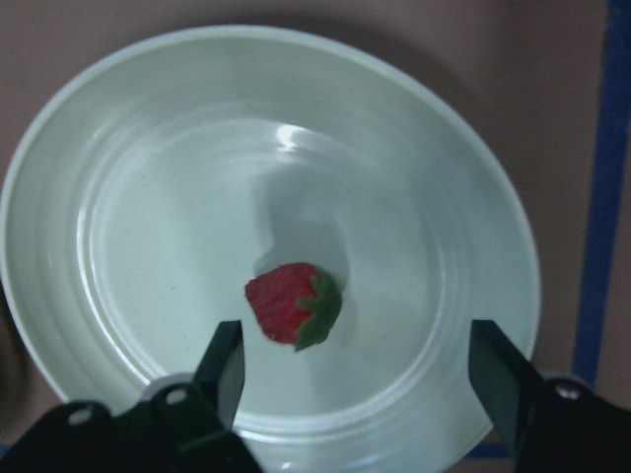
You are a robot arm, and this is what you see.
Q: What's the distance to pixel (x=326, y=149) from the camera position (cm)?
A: About 16.1cm.
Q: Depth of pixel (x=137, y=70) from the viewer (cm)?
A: Roughly 14.8cm from the viewpoint.
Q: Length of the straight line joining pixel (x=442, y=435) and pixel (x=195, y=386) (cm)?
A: Estimated: 12.2cm.
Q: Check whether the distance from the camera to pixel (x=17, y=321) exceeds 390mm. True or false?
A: False
